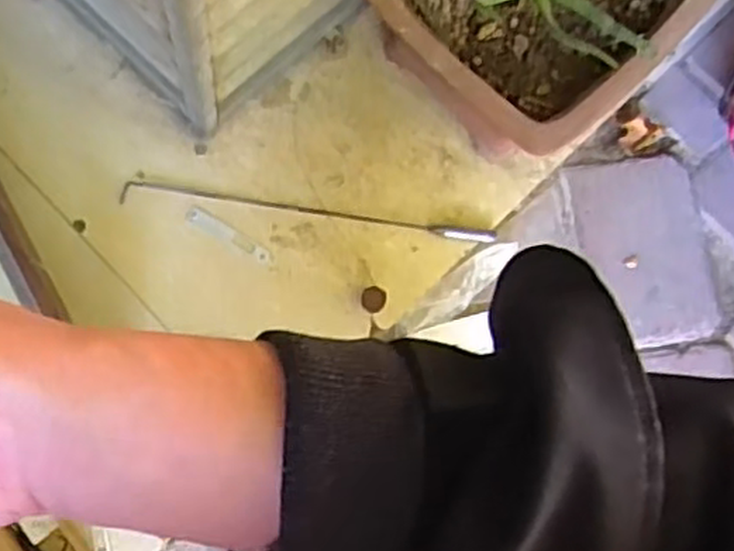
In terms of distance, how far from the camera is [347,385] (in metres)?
0.227

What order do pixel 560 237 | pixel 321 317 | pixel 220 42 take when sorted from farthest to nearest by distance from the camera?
1. pixel 560 237
2. pixel 321 317
3. pixel 220 42

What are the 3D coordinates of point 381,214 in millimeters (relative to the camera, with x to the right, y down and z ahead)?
(17, -90, 1233)

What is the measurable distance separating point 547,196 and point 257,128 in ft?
1.752

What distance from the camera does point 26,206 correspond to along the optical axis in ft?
3.821

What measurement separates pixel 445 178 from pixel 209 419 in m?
1.066

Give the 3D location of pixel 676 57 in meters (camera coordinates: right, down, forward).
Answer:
(0.553, -0.396, 1.571)

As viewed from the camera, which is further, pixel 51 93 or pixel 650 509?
pixel 51 93

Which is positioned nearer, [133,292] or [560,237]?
[133,292]

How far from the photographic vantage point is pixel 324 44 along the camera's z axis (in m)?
1.283

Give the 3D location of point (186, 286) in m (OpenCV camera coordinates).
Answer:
(-0.261, 0.016, 1.162)

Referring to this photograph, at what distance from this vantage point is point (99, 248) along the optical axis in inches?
46.17

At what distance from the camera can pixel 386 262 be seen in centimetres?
121.9

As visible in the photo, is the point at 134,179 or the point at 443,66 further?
the point at 134,179

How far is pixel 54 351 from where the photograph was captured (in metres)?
0.208

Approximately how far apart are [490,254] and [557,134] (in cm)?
39.9

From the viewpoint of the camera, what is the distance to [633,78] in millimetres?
1073

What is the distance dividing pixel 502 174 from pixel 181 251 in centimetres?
49.5

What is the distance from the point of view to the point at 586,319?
24.6cm

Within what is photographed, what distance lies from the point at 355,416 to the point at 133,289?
1.008 meters

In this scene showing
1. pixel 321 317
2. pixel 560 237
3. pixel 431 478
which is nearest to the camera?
pixel 431 478

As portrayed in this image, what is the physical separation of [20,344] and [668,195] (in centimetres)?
141.9

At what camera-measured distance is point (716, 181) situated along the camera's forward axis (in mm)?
1528
